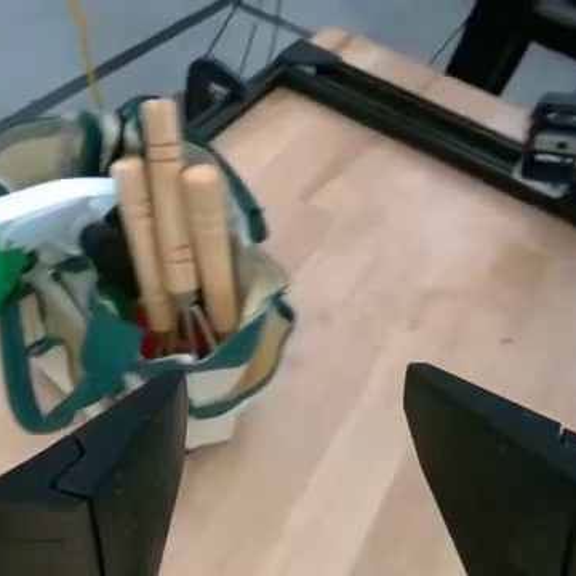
Question: Tell me the along-axis distance from the gripper's tips to the white trigger at (40, 216). A rough figure will do. Don't use digits.
Answer: fourteen centimetres

Question: Is the white trigger at (40, 216) on the gripper's line, within 5 centimetres?
Answer: no

